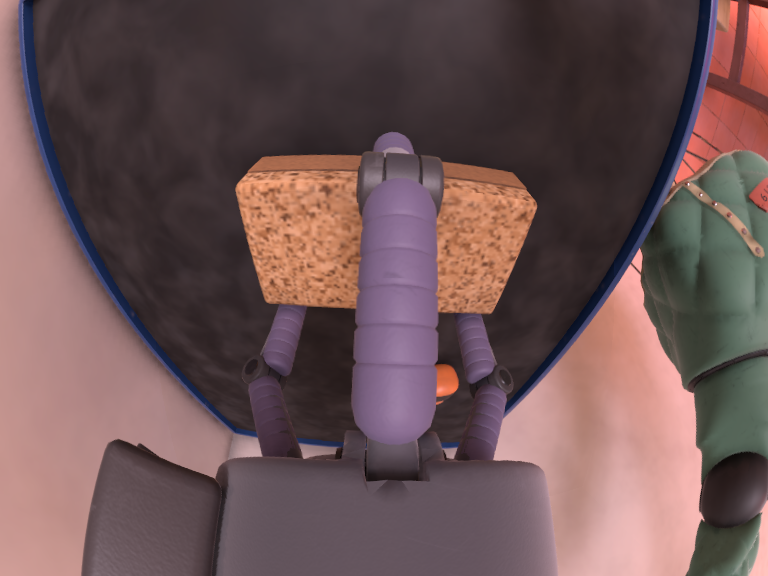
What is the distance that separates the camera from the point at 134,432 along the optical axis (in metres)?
0.23

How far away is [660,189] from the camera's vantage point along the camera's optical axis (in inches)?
5.01

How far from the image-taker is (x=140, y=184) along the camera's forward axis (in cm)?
13.8

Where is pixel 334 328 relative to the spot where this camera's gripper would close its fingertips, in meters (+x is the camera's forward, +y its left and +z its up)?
(0.106, 0.041, -0.044)

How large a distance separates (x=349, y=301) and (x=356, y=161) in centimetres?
6.0

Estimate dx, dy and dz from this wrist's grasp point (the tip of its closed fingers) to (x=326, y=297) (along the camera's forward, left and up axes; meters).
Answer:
(-0.003, 0.025, -0.015)

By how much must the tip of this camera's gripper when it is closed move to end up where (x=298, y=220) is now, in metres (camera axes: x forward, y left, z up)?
(-0.031, 0.030, 0.013)

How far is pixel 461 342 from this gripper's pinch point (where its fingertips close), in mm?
51

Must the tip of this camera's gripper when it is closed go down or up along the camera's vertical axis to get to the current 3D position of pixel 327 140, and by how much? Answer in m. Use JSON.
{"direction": "up", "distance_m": 0.062}

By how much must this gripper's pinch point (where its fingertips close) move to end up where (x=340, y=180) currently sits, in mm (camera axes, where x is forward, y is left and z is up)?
(-39, 14, 24)

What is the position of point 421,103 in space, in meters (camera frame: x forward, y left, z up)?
(0.119, -0.018, 0.087)

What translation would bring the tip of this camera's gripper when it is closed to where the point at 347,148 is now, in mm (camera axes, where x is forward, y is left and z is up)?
(5, 18, 59)

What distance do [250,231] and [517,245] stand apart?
10.3 centimetres

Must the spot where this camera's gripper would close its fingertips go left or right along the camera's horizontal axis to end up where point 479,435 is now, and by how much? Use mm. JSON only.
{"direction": "right", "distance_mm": 33}

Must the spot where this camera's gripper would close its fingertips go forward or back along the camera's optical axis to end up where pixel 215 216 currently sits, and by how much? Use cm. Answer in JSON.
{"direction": "forward", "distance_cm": 3.0}

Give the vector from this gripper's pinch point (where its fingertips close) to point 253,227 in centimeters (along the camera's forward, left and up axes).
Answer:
(-2.9, 4.9, 1.1)

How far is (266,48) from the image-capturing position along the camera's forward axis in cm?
9.6

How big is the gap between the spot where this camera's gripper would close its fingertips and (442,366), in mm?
169

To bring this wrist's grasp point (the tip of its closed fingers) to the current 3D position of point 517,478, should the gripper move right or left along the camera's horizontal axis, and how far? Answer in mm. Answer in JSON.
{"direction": "right", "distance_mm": 22}
